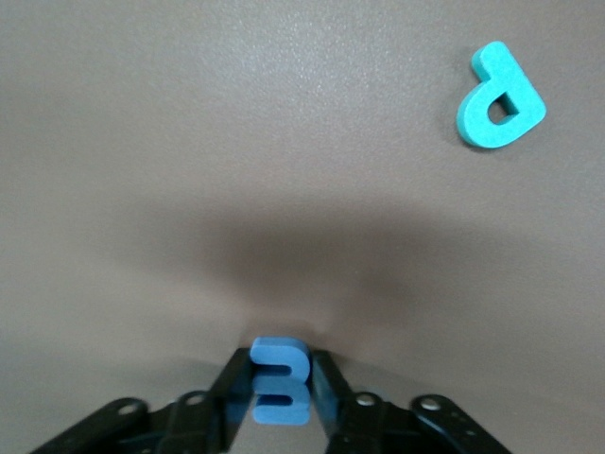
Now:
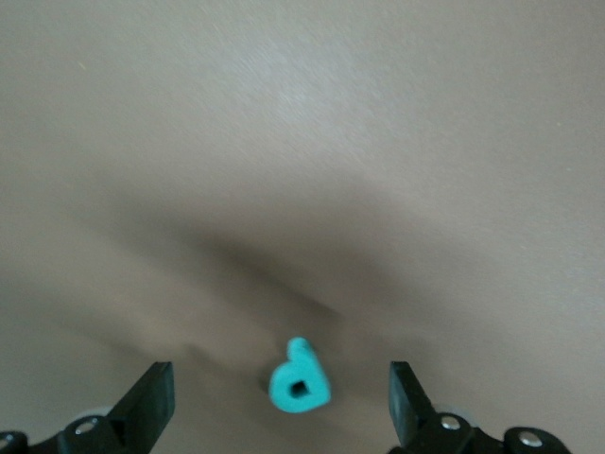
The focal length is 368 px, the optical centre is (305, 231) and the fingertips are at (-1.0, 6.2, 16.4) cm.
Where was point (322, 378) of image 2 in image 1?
[531, 87]
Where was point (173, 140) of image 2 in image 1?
out of view
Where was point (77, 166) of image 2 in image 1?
out of view
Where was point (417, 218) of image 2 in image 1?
out of view
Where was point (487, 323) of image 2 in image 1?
out of view
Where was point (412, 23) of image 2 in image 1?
out of view
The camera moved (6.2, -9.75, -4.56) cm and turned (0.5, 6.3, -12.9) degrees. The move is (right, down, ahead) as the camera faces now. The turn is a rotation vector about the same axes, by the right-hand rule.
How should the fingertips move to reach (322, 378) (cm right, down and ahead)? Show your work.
Match in image 1: (531, 87)
Lens distortion: small
Without the rotation = (531, 87) rotated by (-0.5, -6.3, 12.9) degrees = (502, 146)
Parallax in y = 146 - 378 = -232 px
Pixels from centre = 146 - 231 = -85 px
Depth = (focal length * move down - pixels from centre * move ahead) / parallax = (368 * (-9.75) - (-85) * (-4.56)) / (-232) = (-3588 - 387.6) / (-232) = -3975.6 / (-232) = 17.1 cm
Right of the camera = (x - centre x) * depth / focal length = (322 - 305) * 17.1 / 368 = 0.8 cm
Down from the camera = (y - centre y) * depth / focal length = (378 - 231) * 17.1 / 368 = 6.8 cm
Offset = (right, down, depth) - fingertips = (0.8, 6.8, 17.1) - (-1.0, 6.2, 16.4) = (1.8, 0.6, 0.7) cm
If I closed now, would that point be between the fingertips? maybe
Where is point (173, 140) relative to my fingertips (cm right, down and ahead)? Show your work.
Match in image 1: out of view, so can't triangulate
Depth by eye: about 15.5 cm
Right of the camera = (x - centre x) * depth / focal length = (173 - 305) * 15.5 / 368 = -5.6 cm
Down from the camera = (y - centre y) * depth / focal length = (140 - 231) * 15.5 / 368 = -3.8 cm
Offset = (right, down, depth) - fingertips = (-5.6, -3.8, 15.5) - (-1.0, 6.2, 16.4) = (-4.6, -10.0, -0.9) cm
If I closed now, would that point be between the fingertips? no
